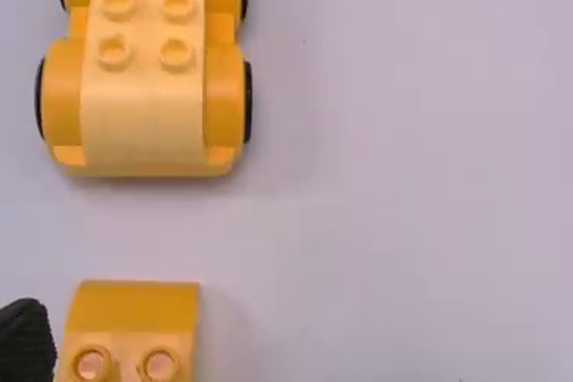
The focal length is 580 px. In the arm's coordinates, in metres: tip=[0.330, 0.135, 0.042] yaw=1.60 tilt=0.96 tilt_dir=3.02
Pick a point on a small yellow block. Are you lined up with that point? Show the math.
Small yellow block: at (132, 311)
Where the gripper would land if lowered vertically: (271, 370)
Error right in the picture ≈ -0.038 m
Error up in the picture ≈ 0.011 m
Picture right, in the arm's axes = (cos(yaw), sin(yaw)) = (cos(1.60), sin(1.60)) = (-0.029, 1.000)
Picture up, in the arm's axes = (-sin(yaw), cos(yaw)) = (-1.000, -0.029)
Move = error right × picture right + error up × picture up = -0.038 × (-0.029, 1.000) + 0.011 × (-1.000, -0.029) = (-0.010, -0.038) m
Target = tip + move = (0.330, 0.135) + (-0.010, -0.038) = (0.320, 0.097) m
Distance to move = √((-0.010)² + (-0.038)²) = 0.039 m
Lined up (within 0.02 m)? 0.039 ≥ 0.02, so no
